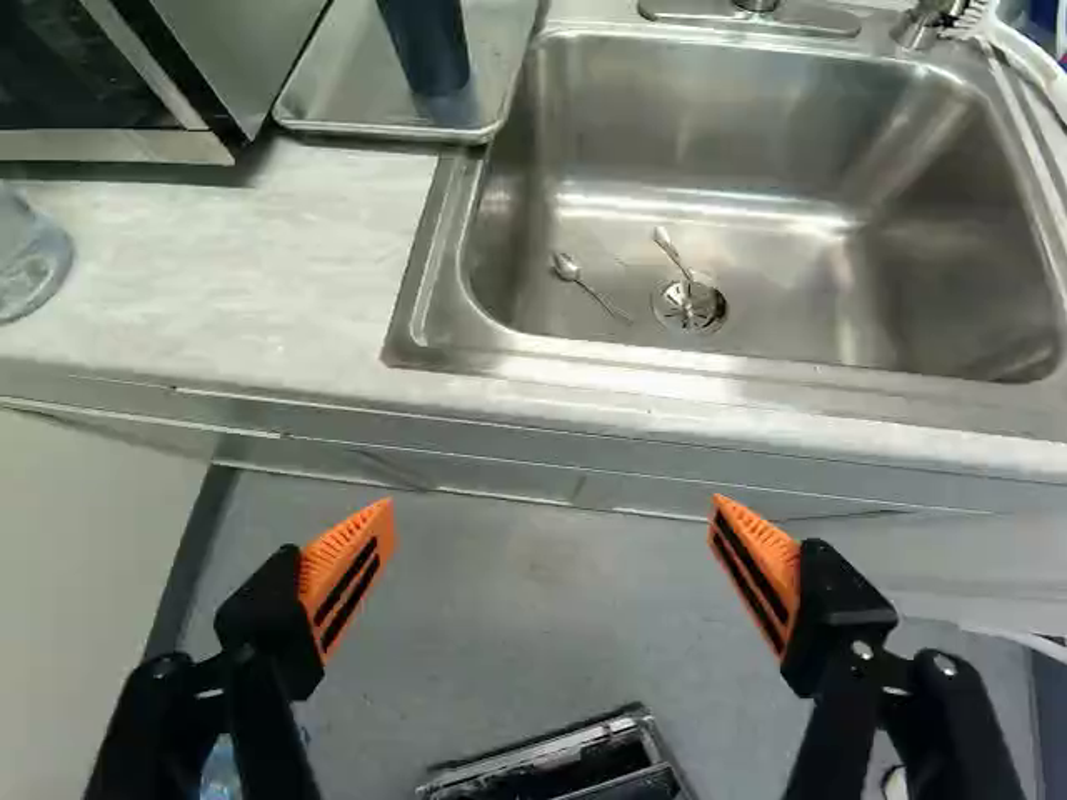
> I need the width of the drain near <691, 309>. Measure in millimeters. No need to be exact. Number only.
71
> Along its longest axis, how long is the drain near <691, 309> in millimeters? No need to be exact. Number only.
104
